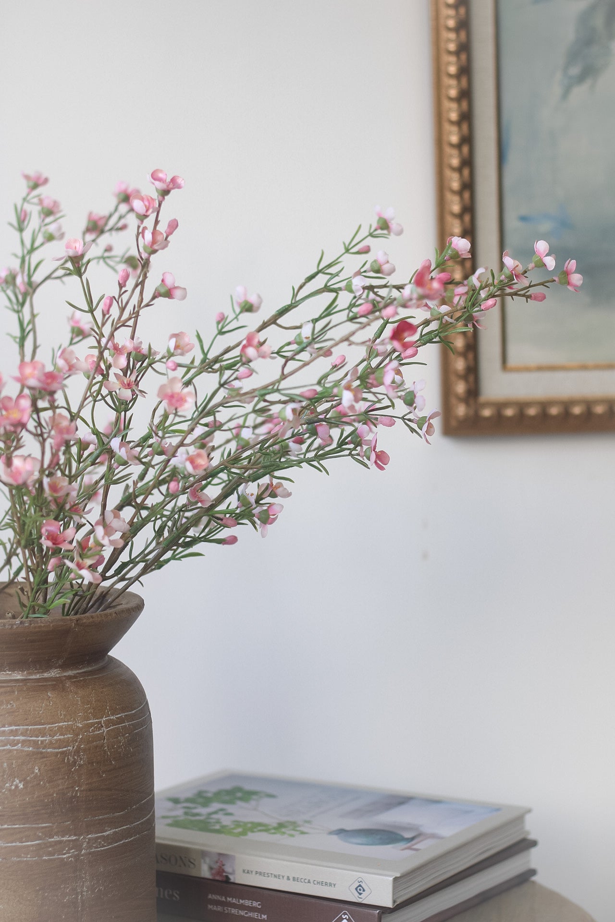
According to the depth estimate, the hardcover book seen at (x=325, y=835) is 0.981 m from the camera.
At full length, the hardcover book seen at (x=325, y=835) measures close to 0.260 m.
